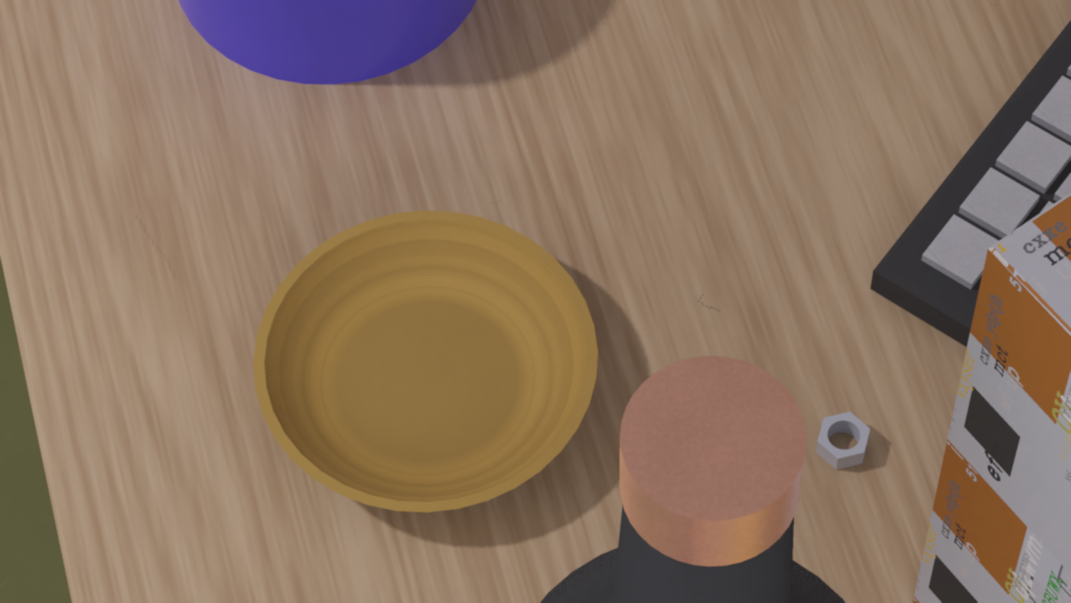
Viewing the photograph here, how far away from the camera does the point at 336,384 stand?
32.94 inches

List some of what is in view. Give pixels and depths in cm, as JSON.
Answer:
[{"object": "bowl", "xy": [425, 361], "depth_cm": 84.0}]

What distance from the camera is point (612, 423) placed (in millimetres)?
834

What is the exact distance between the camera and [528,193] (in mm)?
871

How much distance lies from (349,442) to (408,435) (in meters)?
0.02

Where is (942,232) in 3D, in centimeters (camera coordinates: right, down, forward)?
(11.2, -1.9, 84.2)

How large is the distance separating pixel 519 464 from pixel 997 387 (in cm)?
17.8

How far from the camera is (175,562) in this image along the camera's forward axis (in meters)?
0.81

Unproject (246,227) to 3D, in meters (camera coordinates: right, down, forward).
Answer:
(-0.082, -0.021, 0.867)

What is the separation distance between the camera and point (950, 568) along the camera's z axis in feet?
2.49

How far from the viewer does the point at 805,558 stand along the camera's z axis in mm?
812

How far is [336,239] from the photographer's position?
845 millimetres

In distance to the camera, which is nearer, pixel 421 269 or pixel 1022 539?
pixel 1022 539

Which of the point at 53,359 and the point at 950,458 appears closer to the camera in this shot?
the point at 950,458

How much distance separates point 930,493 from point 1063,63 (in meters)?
0.14

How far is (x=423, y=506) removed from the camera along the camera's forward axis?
0.80m

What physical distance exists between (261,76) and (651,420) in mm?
420

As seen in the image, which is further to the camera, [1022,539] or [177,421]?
[177,421]
